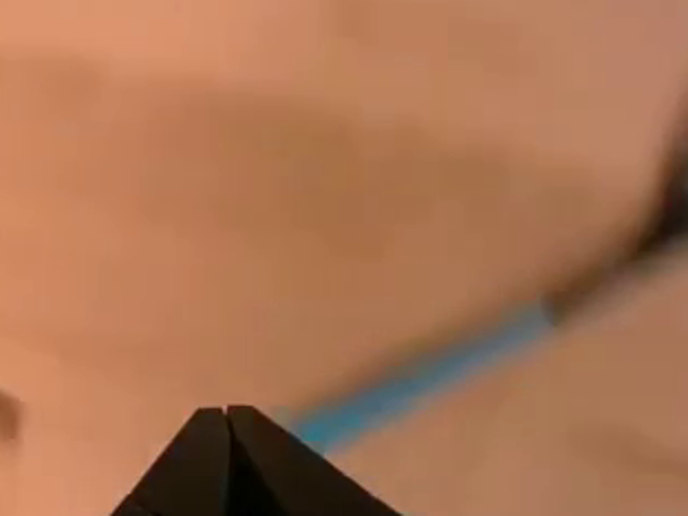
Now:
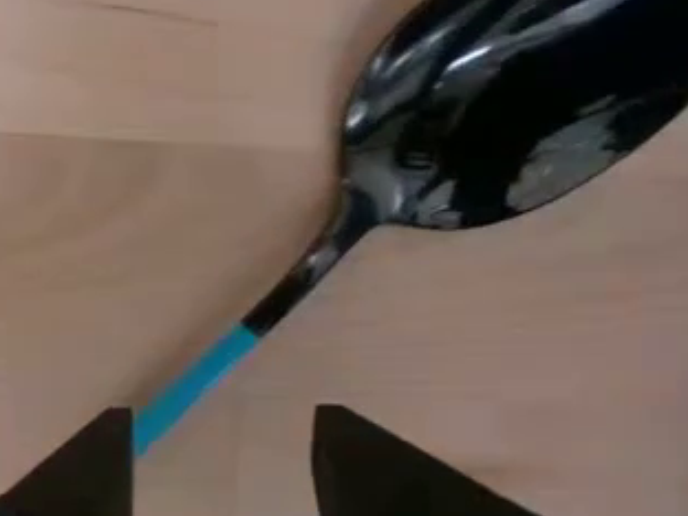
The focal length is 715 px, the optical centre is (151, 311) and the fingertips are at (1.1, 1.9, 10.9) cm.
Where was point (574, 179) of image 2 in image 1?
out of view
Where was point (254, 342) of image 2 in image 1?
[547, 336]
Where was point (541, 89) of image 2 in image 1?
out of view
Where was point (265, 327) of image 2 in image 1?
[556, 318]
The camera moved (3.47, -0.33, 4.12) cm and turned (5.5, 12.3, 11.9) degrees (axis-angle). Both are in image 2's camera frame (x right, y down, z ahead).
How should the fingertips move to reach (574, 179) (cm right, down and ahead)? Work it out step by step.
In image 1: out of view, so can't triangulate
Depth by eye ≈ 11.4 cm
Right of the camera = (x − centre x) × depth / focal length = (574 − 151) × 11.4 / 715 = 6.7 cm
Down from the camera = (y − centre y) × depth / focal length = (179 − 311) × 11.4 / 715 = -2.1 cm
From the fingertips = (right, down, depth) − fingertips = (6.7, -2.1, 11.4) − (1.1, 1.9, 10.9) = (5.6, -4.0, 0.5) cm
Between the fingers? no
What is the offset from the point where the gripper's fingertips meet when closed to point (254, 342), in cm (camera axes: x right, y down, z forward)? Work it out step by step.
In image 1: (547, 336)
Lens distortion: small
Without the rotation = (547, 336) rotated by (-5.5, -12.3, -11.9) degrees = (371, 339)
Parallax in x = 371 − 254 = 117 px
Pixels from centre = 371 − 151 = 220 px
Depth = (focal length × move right − pixels from centre × move ahead) / parallax = (715 × 3.47 − 220 × 4.12) / 117 = (2481.05 − 906.4) / 117 = 1574.65 / 117 = 13.5 cm
Right of the camera = (x − centre x) × depth / focal length = (254 − 151) × 13.5 / 715 = 1.9 cm
Down from the camera = (y − centre y) × depth / focal length = (342 − 311) × 13.5 / 715 = 0.6 cm
From the fingertips = (right, down, depth) − fingertips = (1.9, 0.6, 13.5) − (1.1, 1.9, 10.9) = (0.8, -1.3, 2.6) cm
Between the fingers? no
